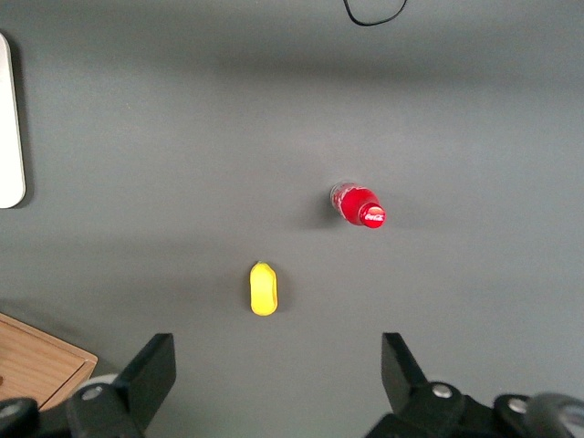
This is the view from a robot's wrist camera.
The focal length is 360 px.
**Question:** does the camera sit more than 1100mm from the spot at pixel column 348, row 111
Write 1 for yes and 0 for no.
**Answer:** 0

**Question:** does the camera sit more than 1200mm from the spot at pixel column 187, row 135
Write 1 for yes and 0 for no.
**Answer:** 0

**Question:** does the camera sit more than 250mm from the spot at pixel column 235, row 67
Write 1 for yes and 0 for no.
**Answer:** 1

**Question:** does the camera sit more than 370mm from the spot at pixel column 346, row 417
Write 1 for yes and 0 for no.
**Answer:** 1

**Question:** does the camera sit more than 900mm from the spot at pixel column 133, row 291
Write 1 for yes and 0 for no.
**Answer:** 0

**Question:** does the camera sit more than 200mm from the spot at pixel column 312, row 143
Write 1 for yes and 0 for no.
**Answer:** 1

